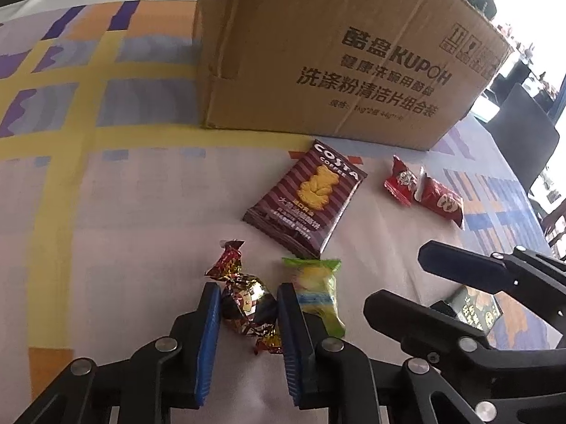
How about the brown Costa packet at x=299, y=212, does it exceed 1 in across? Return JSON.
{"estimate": true}
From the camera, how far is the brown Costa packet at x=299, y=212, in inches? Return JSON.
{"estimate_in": 6.1}
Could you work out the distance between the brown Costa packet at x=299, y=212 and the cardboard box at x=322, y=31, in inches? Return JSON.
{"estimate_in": 4.0}
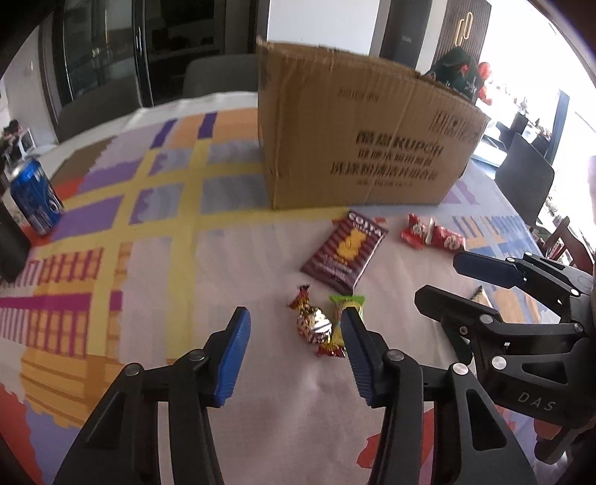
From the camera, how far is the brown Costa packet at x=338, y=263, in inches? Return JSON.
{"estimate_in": 7.3}
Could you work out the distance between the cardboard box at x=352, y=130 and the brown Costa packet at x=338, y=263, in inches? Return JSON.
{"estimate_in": 4.3}
